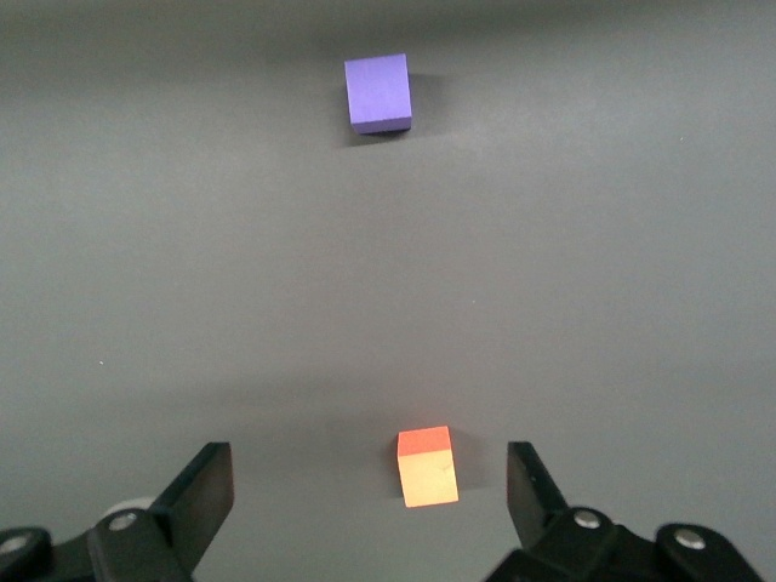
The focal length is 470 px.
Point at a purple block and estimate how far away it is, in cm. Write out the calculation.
Location: (378, 81)
Opposite edges: (374, 58), (383, 131)
Size in pixels = √((383 - 374)² + (131 - 58)²) = 74 px
True size ≈ 7.2 cm
Depth = focal length × true size / size in pixels = 470 × 7.2 / 74 = 45.7 cm
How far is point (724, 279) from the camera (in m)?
0.542
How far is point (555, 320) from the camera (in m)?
0.556
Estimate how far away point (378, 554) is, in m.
0.608
